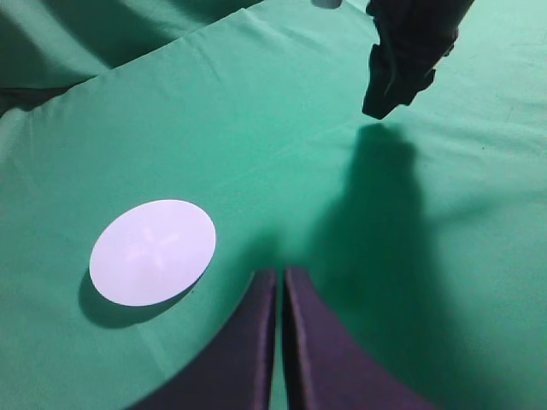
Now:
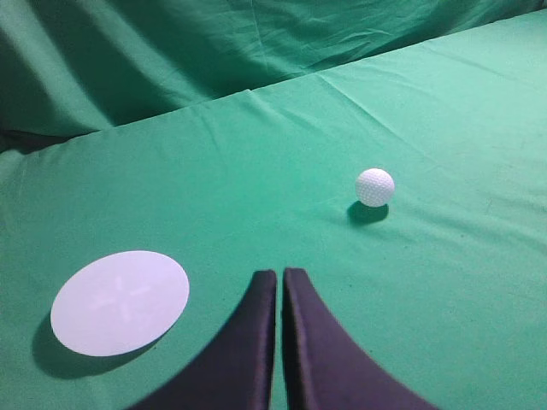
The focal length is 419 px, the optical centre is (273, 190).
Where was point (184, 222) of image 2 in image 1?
[199, 165]
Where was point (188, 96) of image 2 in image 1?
[180, 24]
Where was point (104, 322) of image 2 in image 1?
[141, 272]
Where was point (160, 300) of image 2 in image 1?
[189, 246]
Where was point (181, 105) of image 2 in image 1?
[175, 36]
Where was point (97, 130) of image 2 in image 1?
[94, 76]
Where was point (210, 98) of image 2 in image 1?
[204, 24]
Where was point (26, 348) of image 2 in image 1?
[74, 303]
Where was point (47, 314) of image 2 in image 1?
[86, 271]
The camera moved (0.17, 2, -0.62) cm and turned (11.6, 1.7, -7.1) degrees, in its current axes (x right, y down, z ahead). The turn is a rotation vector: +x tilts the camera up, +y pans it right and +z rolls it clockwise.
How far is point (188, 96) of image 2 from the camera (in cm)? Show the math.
Match in image 1: (180, 24)
Lens distortion: small
Corrected for the turn = (180, 24) rotated by (-11.6, -1.7, 7.1) degrees = (188, 105)
Parallax in y = 105 − 96 = 9 px, too small to triangulate
Estimated depth ≈ 75.2 cm
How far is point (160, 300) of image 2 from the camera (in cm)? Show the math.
Match in image 1: (189, 246)
Lens distortion: small
Corrected for the turn = (189, 246) rotated by (-11.6, -1.7, 7.1) degrees = (160, 324)
Parallax in y = 324 − 300 = 24 px
Pixels from centre = 324 − 190 = 134 px
Depth = (focal length × move down − pixels from centre × move ahead) / parallax = (419 × 2 − 134 × (-0.62)) / 24 = (838 − (-83.08)) / 24 = 921.08 / 24 = 38.4 cm
